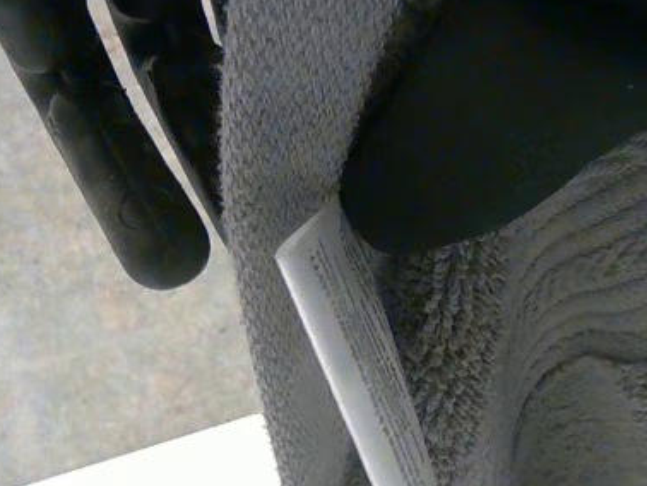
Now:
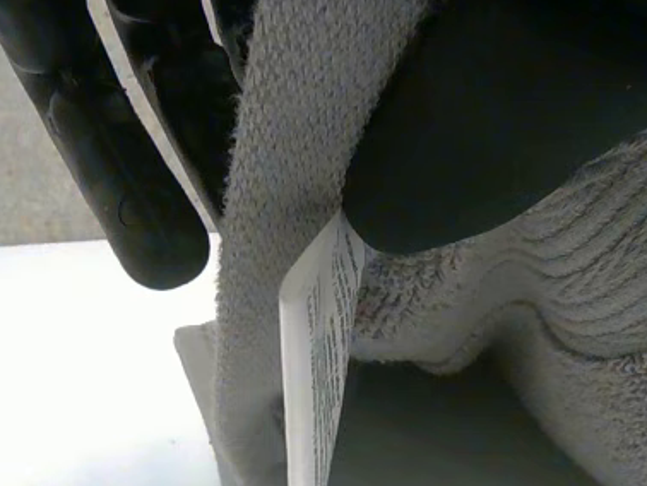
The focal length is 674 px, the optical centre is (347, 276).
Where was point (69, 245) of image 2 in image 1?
[145, 452]
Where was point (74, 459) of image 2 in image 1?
out of view
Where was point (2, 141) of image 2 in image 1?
[74, 376]
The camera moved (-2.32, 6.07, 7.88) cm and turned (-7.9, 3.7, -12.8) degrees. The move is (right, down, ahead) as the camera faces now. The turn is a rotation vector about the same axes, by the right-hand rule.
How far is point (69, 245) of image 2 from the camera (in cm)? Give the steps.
In image 1: (145, 452)
Lens distortion: small
With the camera's turn undone = (145, 452) rotated by (7.9, -3.7, 12.8) degrees = (78, 306)
Parallax in y = 306 − 245 = 61 px
Pixels from centre = 306 − 276 = 30 px
Depth = (focal length × move down − pixels from centre × move ahead) ÷ parallax = (674 × 6.07 − 30 × 7.88) ÷ 61 = (4091.18 − 236.4) ÷ 61 = 3854.78 ÷ 61 = 63.2 cm
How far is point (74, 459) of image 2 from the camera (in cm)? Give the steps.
In image 1: out of view, so can't triangulate
Depth ≈ 29.5 cm
